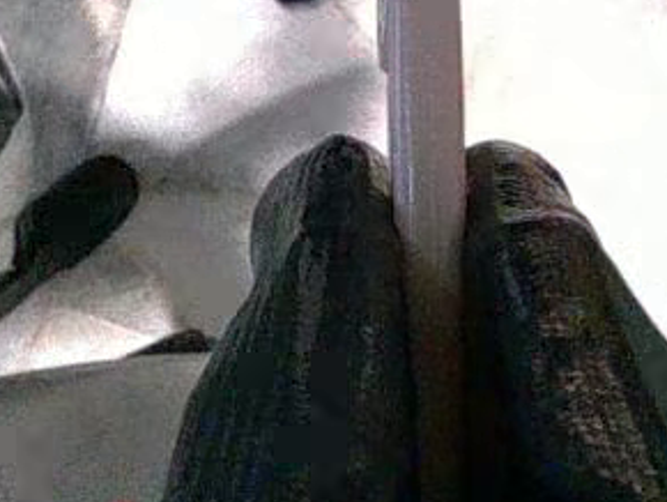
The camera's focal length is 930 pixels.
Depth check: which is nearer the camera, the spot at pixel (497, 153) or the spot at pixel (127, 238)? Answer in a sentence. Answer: The spot at pixel (497, 153) is in front.
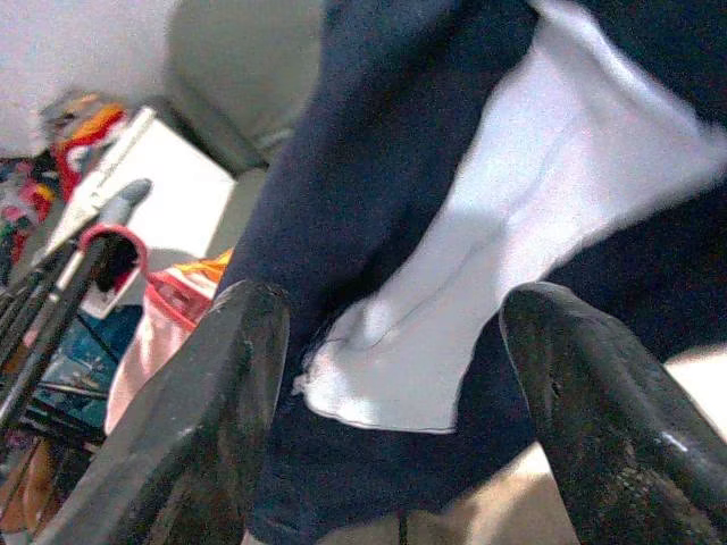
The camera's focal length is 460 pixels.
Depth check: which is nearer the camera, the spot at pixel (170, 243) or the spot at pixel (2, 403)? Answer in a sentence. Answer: The spot at pixel (2, 403) is in front.
